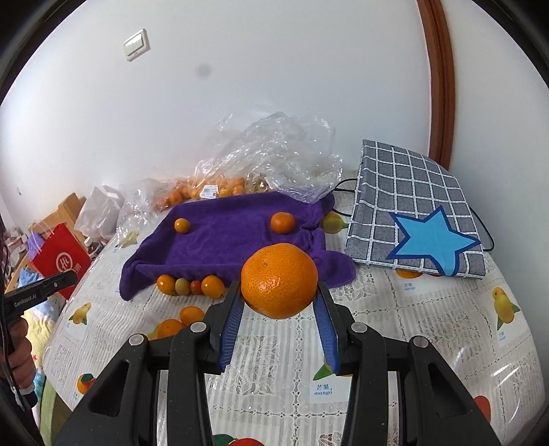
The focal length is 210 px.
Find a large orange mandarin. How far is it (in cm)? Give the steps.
Pixel: (279, 280)
Endpoints: (248, 305), (309, 257)
Apparent size = √((309 − 248)² + (305 − 257)²) = 78 px
Real size ≈ 3.9 cm
Depth = focal length × real size ÷ apparent size = 210 × 3.9 ÷ 78 = 10.5 cm
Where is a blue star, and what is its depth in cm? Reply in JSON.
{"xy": [419, 223], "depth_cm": 29.8}
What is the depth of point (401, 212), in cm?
32.7
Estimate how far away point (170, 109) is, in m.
0.48
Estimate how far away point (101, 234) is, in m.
0.57
